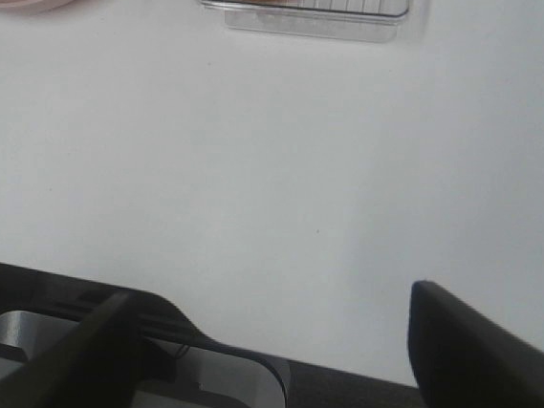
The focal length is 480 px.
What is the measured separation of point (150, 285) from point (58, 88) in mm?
162

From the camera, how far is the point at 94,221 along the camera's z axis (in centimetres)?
34.9

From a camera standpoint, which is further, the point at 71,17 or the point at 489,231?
the point at 71,17

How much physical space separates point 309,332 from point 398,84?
0.178m

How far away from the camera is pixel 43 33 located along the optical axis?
360 mm

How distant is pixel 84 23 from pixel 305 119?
0.182m

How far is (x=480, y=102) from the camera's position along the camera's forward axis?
0.317m

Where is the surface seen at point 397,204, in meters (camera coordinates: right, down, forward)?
(0.084, 0.001, 0.321)

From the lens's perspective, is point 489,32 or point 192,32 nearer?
point 489,32

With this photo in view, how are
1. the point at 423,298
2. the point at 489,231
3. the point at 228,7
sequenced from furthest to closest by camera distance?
1. the point at 489,231
2. the point at 228,7
3. the point at 423,298

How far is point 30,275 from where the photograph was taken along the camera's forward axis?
0.362 m

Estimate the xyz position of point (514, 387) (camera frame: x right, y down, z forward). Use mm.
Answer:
(37, 28, 74)

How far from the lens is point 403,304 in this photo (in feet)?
1.045

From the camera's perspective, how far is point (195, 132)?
1.121 ft

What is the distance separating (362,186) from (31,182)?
0.798 feet

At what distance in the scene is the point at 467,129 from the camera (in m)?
0.317

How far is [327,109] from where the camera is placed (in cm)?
33.0

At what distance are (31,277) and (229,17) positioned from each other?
24.2cm

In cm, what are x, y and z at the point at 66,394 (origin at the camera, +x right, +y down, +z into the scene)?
(-3.3, 3.1, 7.9)

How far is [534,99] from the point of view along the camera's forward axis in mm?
313

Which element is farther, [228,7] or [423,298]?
[228,7]

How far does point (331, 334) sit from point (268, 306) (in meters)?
0.046

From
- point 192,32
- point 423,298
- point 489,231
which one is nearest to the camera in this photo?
point 423,298
